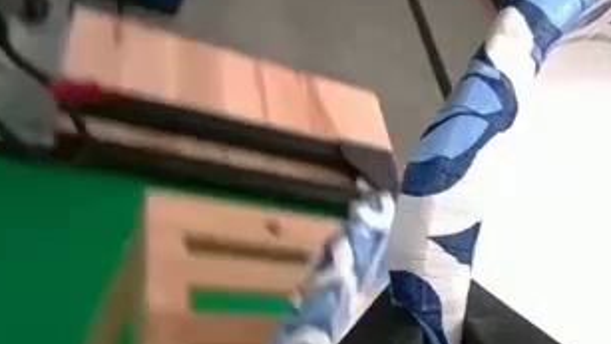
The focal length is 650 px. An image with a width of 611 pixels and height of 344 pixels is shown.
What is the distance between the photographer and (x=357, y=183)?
58.1 centimetres

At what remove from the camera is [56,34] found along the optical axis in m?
0.533

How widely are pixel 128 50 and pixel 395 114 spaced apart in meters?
1.655

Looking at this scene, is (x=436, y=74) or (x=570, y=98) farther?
(x=436, y=74)

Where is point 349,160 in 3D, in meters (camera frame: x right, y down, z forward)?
(0.041, -0.010, 0.589)

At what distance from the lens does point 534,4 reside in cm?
9.9

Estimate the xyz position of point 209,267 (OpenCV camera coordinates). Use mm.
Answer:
(-38, 39, 268)

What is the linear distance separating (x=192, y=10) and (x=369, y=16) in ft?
2.515

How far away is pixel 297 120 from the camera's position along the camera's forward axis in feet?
2.010

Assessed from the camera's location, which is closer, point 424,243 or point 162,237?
point 424,243

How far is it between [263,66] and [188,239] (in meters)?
0.398

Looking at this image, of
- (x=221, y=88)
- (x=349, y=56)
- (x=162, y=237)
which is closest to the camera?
(x=162, y=237)

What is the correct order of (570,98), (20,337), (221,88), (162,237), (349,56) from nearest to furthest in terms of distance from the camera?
(570,98)
(162,237)
(20,337)
(221,88)
(349,56)

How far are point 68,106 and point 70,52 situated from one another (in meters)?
0.075

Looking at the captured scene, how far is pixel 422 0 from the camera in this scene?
2.843 m

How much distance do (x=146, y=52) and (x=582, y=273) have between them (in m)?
0.495

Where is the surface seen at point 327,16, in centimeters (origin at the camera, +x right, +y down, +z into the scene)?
(8.5, -55.5, 238.0)

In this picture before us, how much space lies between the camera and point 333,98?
663 mm

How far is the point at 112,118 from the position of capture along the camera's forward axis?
1.663 feet

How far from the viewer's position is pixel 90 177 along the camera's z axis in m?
0.480

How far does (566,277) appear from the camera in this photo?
0.149 meters
